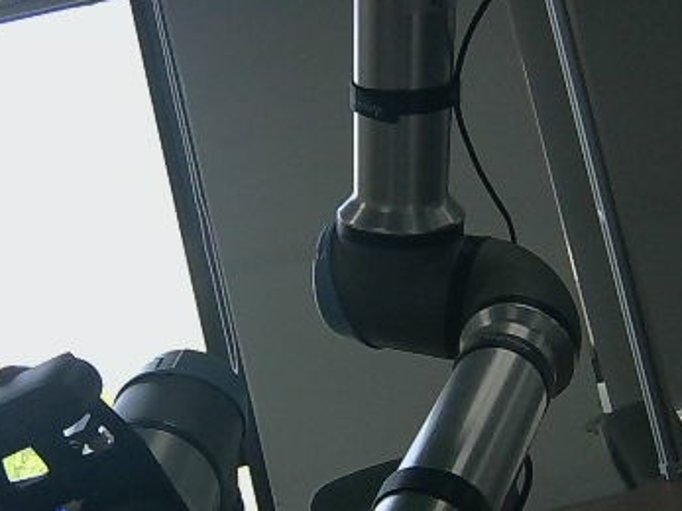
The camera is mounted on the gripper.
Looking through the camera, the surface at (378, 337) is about 84.7 cm away.
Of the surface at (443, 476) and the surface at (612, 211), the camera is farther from the surface at (612, 211).
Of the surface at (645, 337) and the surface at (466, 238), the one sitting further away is the surface at (645, 337).
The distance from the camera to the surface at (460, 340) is 76.5 cm.
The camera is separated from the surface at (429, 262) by 80.7 cm.
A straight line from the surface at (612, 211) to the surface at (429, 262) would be 66.9 cm long.
